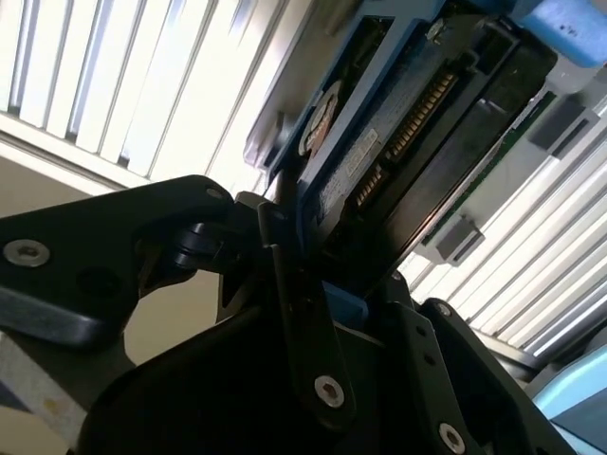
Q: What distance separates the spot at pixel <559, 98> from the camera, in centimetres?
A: approximately 26.1 cm
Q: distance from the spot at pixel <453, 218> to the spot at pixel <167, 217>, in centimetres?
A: approximately 27.4 cm
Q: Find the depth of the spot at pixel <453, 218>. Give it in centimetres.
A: approximately 31.2 cm
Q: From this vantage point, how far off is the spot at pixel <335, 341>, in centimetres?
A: approximately 7.5 cm
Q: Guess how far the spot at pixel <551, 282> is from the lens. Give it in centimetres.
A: approximately 36.4 cm
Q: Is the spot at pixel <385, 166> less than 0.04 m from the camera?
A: no
